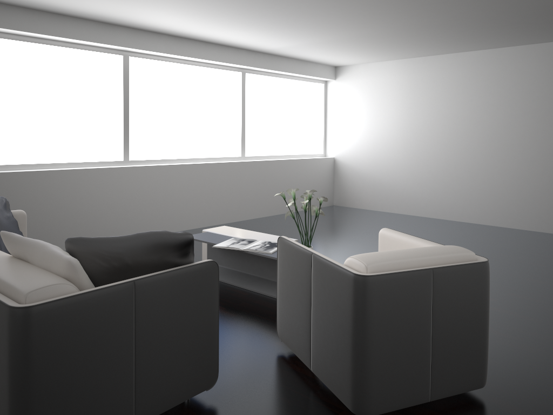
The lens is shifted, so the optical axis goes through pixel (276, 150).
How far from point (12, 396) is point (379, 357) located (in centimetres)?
140

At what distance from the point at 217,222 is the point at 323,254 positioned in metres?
2.08

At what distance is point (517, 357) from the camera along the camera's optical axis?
270cm

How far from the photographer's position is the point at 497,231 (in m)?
6.37

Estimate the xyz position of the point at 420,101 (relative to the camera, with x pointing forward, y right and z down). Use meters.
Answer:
(7.46, 2.26, -0.77)

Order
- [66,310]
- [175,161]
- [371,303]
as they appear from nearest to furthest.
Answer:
[66,310] → [371,303] → [175,161]

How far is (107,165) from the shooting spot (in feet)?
18.5

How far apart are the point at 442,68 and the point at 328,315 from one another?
5824mm

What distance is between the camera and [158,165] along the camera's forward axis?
19.6ft

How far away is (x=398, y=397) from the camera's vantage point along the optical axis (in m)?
2.07

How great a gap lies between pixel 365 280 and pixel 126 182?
13.7ft

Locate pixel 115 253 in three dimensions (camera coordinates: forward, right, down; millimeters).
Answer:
(2065, -698, 446)

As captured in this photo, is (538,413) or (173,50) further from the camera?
(173,50)

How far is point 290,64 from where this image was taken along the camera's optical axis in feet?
25.1

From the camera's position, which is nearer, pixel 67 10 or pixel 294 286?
pixel 294 286

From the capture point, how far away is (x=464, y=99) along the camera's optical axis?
6983 mm

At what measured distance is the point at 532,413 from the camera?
2154 millimetres

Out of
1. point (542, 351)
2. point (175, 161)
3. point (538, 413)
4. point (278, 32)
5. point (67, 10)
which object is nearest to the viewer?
point (538, 413)

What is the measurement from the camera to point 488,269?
7.42 feet

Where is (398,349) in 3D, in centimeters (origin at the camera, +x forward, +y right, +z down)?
(206, 53, 86)

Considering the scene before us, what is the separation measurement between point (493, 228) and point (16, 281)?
20.5 ft

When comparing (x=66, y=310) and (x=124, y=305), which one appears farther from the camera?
(x=124, y=305)

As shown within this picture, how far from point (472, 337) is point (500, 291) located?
1886mm
